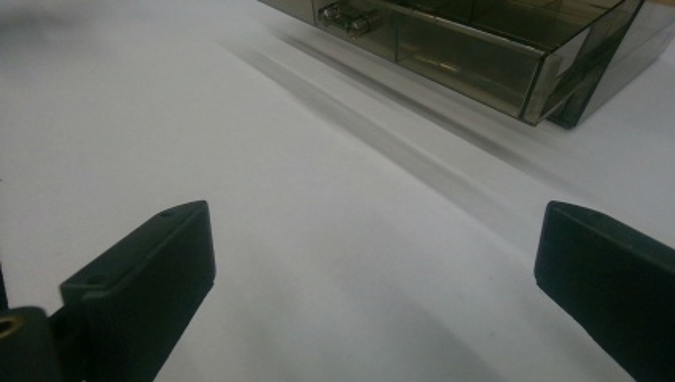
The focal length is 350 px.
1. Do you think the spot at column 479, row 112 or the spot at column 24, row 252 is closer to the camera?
spot at column 24, row 252
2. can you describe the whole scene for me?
two dark gripper fingers reach in from the lower left and right, with nothing held between them. beneath them is a plain pale surface with some soft shadows. at the top right there's a tinted, see-through plastic container that looks like an open drawer, partly cut off by the edge of the photo.
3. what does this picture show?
a robot gripper's two dark fingers are open over a plain whitish surface, with a see-through smoky plastic container near the top right.
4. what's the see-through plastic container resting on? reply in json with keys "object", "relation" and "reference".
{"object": "see-through plastic container", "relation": "on", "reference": "whitish surface"}
